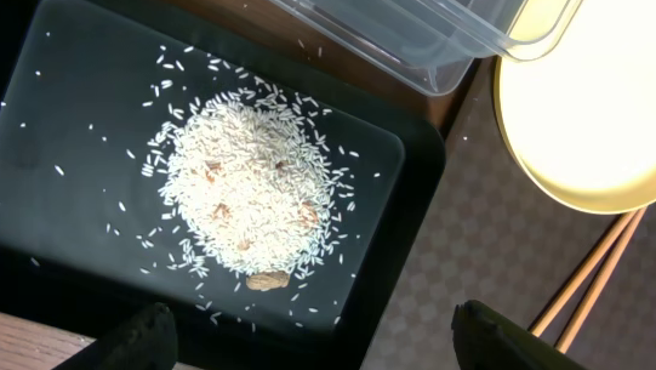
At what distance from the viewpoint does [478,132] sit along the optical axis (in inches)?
11.31

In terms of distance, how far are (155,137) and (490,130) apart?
23.1cm

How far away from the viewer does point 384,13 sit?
22.0cm

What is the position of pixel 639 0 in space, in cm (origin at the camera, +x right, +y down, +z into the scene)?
(23.2, -13.8, 30.0)

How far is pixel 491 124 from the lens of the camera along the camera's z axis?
11.37 inches

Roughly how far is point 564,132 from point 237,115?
0.241m

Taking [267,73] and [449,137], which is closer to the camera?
[267,73]

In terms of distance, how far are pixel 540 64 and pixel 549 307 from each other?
7.35 inches

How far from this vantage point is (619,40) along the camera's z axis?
0.986 ft

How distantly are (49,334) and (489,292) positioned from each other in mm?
309

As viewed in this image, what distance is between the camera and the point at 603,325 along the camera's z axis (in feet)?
1.077

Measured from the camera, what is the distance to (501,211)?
0.298m

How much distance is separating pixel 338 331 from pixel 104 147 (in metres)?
0.200

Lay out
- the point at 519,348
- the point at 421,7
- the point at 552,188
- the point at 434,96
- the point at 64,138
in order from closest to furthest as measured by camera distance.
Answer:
the point at 519,348 → the point at 421,7 → the point at 64,138 → the point at 434,96 → the point at 552,188

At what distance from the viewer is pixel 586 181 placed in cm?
30.9

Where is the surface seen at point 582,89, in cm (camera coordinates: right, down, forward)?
(19.0, -7.2, 29.9)

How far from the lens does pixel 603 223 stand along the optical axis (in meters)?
0.317

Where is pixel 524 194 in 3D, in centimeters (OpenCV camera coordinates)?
(14.7, 0.7, 30.1)

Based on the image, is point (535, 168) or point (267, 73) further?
point (535, 168)

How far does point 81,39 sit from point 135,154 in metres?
0.075

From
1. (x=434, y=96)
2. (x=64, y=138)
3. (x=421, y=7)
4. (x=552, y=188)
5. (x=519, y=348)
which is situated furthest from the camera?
(x=552, y=188)

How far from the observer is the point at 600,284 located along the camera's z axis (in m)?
0.319

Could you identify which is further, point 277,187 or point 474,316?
point 277,187
